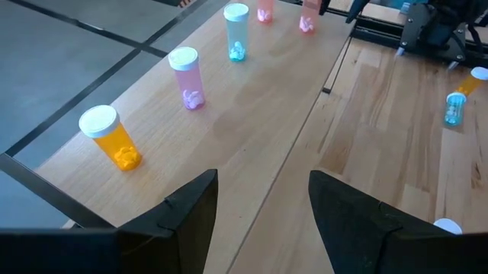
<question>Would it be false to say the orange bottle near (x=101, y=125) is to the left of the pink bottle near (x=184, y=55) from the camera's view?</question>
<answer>no</answer>
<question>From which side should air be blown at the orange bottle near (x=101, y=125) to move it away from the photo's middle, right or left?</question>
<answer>right</answer>
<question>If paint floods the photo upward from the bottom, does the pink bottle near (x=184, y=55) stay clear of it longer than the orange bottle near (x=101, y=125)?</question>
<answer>yes</answer>
